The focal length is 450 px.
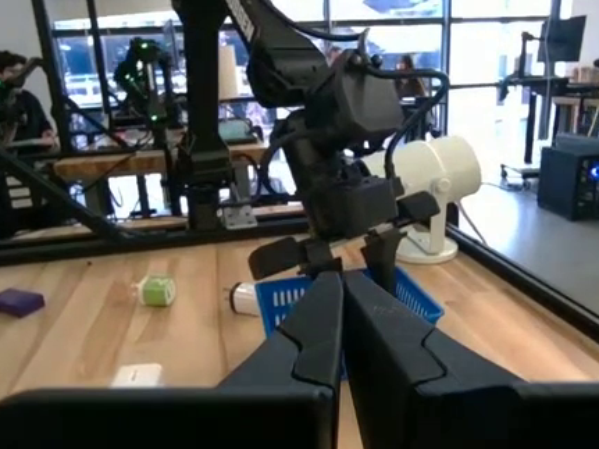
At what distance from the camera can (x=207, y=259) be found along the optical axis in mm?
684

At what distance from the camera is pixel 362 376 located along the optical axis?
0.08 metres

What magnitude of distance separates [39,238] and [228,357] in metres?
0.49

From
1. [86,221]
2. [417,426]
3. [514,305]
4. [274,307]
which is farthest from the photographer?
[86,221]

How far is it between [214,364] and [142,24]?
3.90 metres

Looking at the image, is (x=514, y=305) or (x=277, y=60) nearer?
(x=277, y=60)

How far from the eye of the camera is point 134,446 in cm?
3.7

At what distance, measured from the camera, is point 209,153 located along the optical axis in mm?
692

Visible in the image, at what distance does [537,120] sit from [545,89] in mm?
292

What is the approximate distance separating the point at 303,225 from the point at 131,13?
11.936 ft

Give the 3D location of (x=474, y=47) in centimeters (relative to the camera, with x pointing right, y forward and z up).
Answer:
(170.2, 433.2, 171.5)

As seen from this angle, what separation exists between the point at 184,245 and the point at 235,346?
0.32 meters

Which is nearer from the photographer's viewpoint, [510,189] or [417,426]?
[417,426]

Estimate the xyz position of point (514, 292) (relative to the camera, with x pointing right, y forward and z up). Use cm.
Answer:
(25.5, 53.2, -8.1)

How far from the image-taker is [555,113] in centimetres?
348.9

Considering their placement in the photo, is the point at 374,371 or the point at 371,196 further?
the point at 371,196

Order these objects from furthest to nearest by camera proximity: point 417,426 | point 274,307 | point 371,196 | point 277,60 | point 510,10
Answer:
point 510,10 → point 274,307 → point 277,60 → point 371,196 → point 417,426

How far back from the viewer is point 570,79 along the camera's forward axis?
3428 mm

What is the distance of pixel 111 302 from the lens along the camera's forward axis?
565mm

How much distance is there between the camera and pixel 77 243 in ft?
2.39

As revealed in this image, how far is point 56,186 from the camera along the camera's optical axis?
27.25 inches

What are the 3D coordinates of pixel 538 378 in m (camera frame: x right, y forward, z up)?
(0.206, 0.387, -0.133)

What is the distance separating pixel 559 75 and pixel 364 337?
408.5cm
